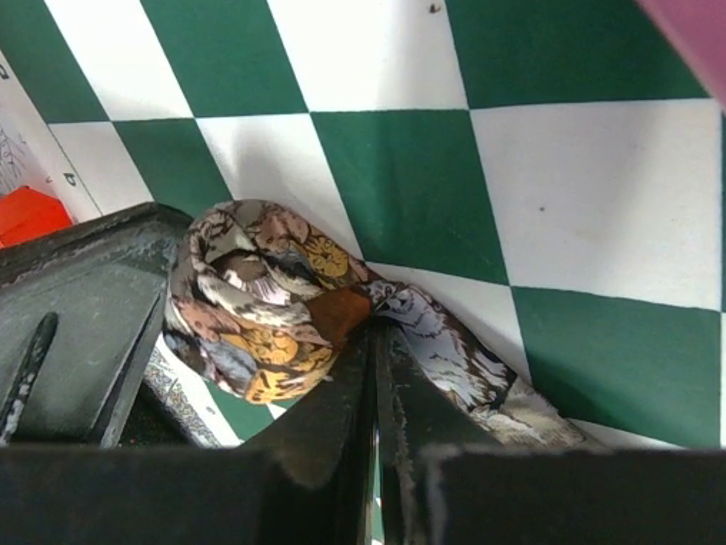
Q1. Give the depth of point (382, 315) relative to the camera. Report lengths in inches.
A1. 5.6 in

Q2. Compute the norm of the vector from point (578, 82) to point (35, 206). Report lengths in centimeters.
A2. 20.3 cm

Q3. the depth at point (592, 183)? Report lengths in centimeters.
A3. 9.7 cm

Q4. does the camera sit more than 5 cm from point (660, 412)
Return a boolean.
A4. True

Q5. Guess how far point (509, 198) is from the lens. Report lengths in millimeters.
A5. 108 mm

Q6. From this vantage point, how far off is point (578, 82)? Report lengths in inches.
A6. 3.5 in

